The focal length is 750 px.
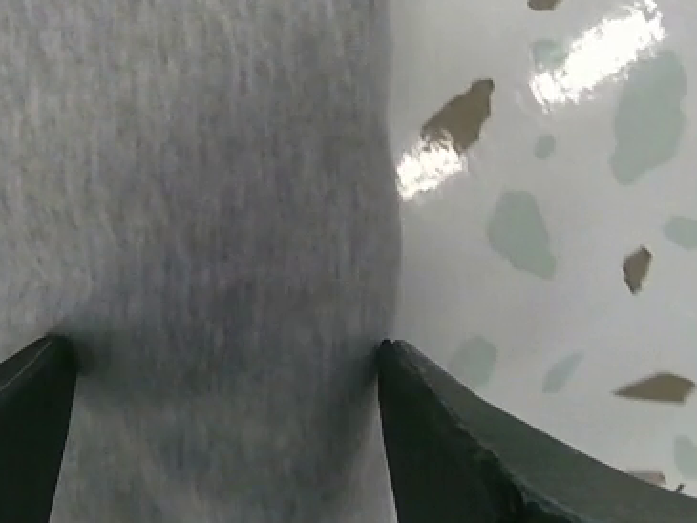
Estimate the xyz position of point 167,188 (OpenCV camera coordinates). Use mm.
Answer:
(-33, -13, 132)

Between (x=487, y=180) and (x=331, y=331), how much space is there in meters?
0.049

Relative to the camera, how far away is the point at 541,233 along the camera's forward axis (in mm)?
169

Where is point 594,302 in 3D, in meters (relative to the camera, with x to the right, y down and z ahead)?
(0.055, 0.009, 0.176)

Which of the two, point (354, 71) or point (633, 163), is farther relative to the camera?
point (633, 163)

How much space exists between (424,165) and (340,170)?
32mm

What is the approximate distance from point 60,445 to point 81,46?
0.073m

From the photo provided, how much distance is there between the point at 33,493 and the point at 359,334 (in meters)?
0.066

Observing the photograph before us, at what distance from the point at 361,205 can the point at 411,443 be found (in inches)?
1.71

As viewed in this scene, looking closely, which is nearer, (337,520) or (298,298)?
(298,298)

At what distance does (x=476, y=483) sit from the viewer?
0.088 metres

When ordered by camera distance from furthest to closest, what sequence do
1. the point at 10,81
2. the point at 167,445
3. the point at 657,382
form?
the point at 657,382 → the point at 167,445 → the point at 10,81

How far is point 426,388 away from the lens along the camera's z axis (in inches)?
4.57

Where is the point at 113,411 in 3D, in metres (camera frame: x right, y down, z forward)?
(-0.048, 0.030, 0.148)

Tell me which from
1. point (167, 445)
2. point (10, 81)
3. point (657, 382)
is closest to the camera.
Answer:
point (10, 81)

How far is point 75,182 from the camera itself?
0.130 m

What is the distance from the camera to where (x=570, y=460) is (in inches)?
3.59

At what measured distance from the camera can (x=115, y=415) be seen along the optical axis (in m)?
0.148

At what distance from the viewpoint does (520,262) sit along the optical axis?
171 millimetres

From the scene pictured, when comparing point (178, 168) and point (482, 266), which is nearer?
point (178, 168)

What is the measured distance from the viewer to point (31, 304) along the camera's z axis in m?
0.140

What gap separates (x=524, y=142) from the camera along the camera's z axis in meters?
0.162

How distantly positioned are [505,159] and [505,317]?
3.7cm
